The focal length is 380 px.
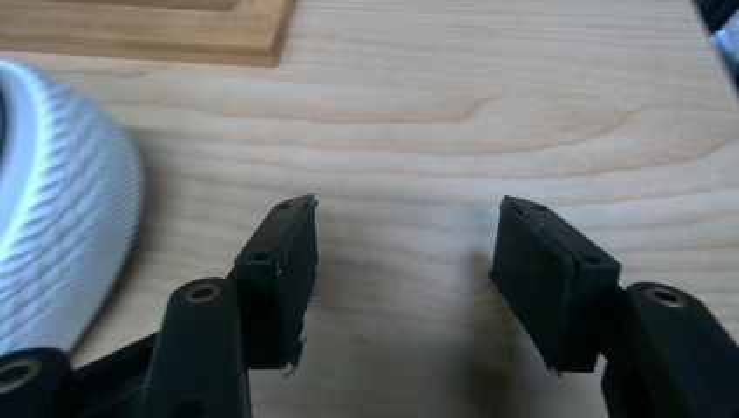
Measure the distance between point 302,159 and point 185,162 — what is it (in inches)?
1.55

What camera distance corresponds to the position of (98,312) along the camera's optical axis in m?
0.10

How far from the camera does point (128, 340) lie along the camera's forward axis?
99mm

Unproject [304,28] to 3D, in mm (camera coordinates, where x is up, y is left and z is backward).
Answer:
(77, 27, -159)

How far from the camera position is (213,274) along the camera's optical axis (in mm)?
108

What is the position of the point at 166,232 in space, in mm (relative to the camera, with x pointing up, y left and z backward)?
(-7, 61, -114)

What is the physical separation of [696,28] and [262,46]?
0.18 metres

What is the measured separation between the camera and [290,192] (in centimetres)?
12.1

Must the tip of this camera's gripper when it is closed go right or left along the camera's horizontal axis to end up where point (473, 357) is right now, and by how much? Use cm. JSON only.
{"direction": "right", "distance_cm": 1.8}

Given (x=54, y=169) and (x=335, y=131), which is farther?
(x=335, y=131)

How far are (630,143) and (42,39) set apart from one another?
0.732ft

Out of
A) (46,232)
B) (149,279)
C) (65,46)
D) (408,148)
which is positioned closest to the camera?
(46,232)

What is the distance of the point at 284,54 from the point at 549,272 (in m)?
0.13

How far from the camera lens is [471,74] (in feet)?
0.48

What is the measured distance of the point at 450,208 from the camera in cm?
11.8

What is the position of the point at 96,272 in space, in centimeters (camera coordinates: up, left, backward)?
(-1.5, 6.5, -9.0)

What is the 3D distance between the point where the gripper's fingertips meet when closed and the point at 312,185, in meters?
0.03

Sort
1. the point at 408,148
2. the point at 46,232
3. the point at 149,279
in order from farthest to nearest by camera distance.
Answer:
the point at 408,148, the point at 149,279, the point at 46,232

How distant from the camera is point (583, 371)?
2.73 inches

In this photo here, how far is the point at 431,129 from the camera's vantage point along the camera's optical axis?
0.13 metres

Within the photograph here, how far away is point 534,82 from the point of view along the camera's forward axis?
14.3 cm

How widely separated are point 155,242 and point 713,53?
8.55 inches

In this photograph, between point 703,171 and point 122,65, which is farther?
point 122,65

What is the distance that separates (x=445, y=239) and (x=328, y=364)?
0.158 feet

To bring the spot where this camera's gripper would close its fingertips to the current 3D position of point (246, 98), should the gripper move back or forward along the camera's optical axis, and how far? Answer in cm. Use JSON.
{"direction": "forward", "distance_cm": 2.8}

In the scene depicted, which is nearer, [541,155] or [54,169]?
[54,169]

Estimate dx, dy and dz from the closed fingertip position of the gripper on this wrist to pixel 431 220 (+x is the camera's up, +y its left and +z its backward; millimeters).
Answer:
(5, -10, -4)
